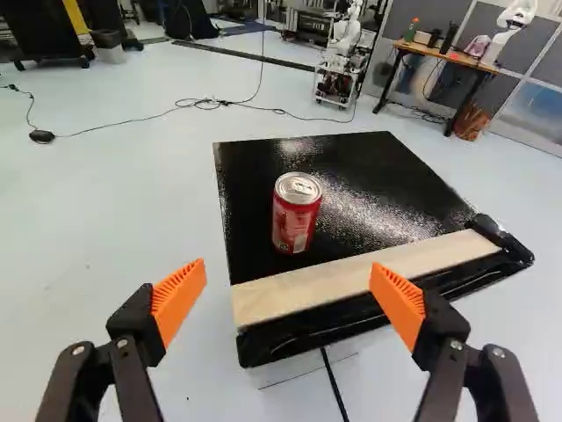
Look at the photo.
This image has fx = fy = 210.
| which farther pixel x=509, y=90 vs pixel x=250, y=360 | Pixel x=509, y=90. |
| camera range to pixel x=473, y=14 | 7 feet. |
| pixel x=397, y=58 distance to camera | 8 feet. |
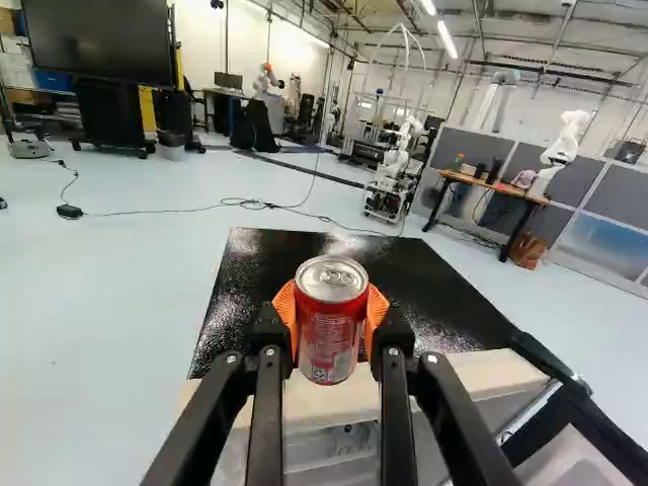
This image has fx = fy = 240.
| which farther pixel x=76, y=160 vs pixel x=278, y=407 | Pixel x=76, y=160. |
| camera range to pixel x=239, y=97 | 18 feet. |
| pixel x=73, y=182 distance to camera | 8 feet. |
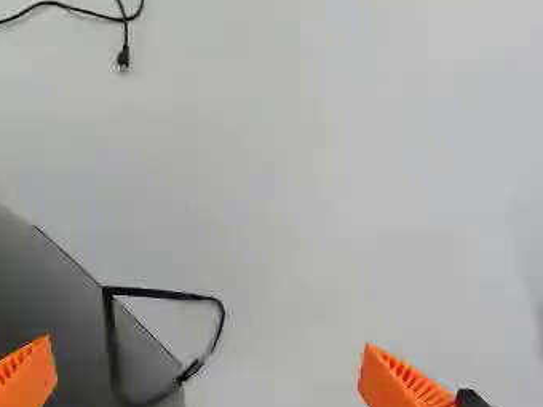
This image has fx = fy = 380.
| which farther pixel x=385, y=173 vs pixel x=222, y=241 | Pixel x=385, y=173. |
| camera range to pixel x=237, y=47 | 3 feet. |
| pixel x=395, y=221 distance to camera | 3 feet. |
